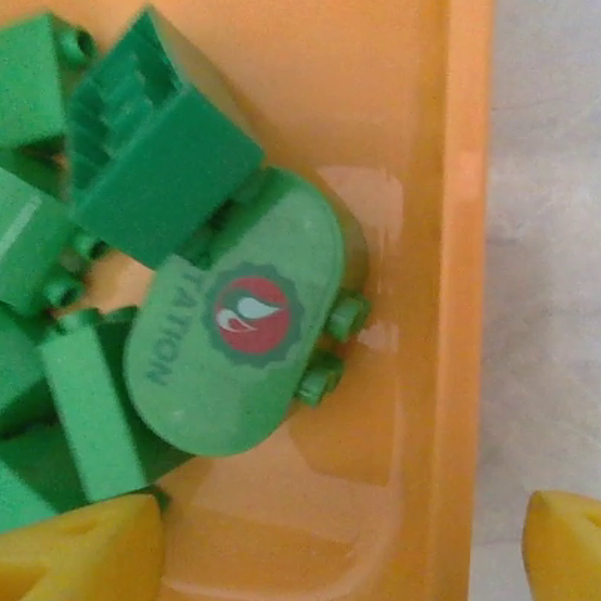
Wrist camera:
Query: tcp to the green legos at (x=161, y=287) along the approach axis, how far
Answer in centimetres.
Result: 4.5
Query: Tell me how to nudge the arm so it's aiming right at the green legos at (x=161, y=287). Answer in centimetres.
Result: 3.8 left, 2.1 up
